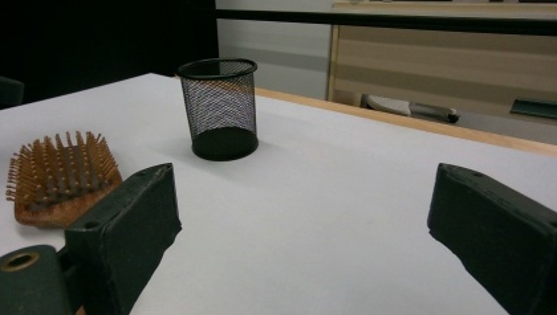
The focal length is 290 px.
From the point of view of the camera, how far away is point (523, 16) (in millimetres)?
1034

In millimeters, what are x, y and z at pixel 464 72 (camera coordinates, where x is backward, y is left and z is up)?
(-1224, -794, 365)

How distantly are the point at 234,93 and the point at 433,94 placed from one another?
1303 millimetres

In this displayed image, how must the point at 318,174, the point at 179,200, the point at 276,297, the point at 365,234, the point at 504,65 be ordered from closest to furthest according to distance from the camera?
the point at 276,297, the point at 365,234, the point at 179,200, the point at 318,174, the point at 504,65

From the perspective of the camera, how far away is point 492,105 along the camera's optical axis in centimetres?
122.9

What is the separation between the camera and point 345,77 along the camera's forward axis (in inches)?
59.86

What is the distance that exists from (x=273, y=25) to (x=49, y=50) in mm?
1023

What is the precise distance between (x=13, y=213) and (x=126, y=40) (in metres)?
1.193

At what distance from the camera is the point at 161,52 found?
4.621 ft

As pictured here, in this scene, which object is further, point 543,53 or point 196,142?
point 543,53

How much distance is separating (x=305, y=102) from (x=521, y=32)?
0.769m

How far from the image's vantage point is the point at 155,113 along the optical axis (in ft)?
1.521

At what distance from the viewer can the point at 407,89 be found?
138.3 centimetres

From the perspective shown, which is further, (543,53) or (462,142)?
(543,53)

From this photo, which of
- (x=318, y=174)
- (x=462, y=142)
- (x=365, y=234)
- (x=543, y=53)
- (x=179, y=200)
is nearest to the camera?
(x=365, y=234)

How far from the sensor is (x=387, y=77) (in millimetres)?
1405

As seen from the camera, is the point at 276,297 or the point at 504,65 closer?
the point at 276,297

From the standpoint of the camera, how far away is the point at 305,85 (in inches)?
63.81

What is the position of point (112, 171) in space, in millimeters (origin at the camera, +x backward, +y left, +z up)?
(-264, 154, -13)

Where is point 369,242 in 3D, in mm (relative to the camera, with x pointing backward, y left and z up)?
(-225, -71, -67)

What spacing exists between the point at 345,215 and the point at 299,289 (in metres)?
0.086

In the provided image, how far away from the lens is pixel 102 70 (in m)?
1.153

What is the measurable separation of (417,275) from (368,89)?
1.408 m
